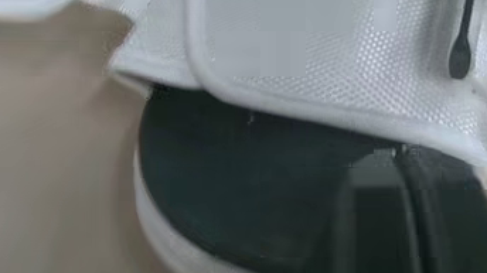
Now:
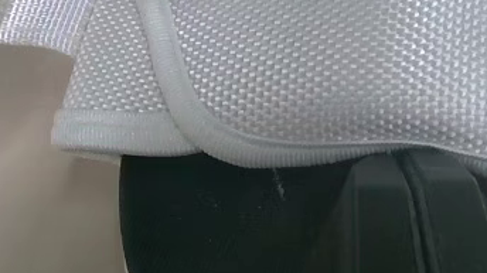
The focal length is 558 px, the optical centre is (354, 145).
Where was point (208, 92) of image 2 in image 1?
moved
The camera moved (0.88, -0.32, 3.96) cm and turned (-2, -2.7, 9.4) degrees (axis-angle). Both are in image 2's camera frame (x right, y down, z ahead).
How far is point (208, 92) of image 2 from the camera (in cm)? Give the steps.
Match in image 1: it moved, so can't triangulate
Depth ≈ 9.3 cm
